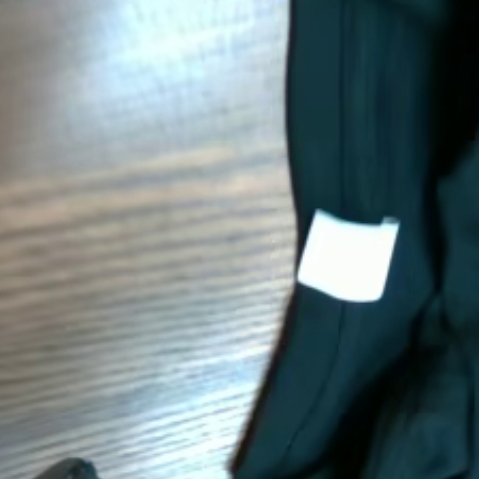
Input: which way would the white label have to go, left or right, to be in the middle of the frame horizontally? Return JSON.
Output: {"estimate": "left"}
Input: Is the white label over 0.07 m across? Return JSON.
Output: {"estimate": false}
